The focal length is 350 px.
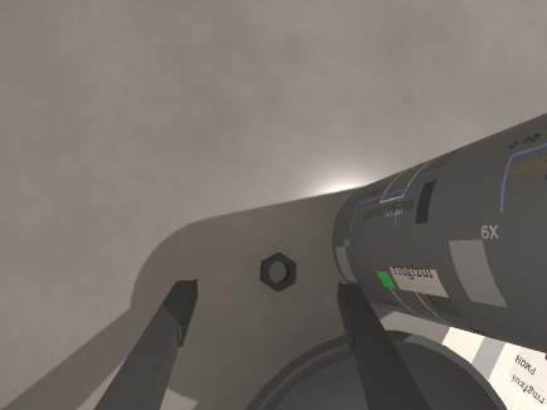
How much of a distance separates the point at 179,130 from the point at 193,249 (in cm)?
4.8

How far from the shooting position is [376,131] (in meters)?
0.16

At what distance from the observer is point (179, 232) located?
136 millimetres

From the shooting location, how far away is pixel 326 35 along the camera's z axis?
16.2cm

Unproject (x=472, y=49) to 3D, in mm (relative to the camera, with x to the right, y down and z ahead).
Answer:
(102, -80, 180)

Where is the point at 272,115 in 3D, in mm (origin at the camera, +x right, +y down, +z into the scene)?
(-1, -39, 151)

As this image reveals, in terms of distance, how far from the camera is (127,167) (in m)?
0.14

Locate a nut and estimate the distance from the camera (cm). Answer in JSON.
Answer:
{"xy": [288, 269], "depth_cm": 13.9}

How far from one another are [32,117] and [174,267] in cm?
7.7

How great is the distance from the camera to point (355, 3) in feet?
0.55

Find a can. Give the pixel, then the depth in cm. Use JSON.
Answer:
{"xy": [487, 237], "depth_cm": 6.8}

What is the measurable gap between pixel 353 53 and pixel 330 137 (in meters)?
0.04

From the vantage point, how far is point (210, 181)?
5.57 inches

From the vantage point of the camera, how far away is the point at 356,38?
0.543ft

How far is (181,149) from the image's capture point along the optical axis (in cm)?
14.1
